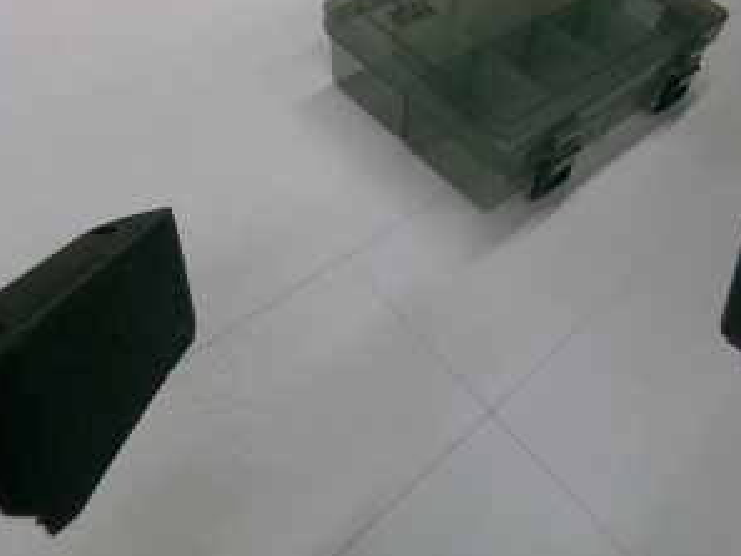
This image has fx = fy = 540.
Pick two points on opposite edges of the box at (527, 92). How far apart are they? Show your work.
Physical span ≈ 19.9 cm
Opposite edges: (345, 92), (684, 92)
Span in the image = 684 − 345 = 339 px
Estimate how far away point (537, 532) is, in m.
0.188
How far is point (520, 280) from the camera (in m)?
0.248
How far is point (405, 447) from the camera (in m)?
0.199
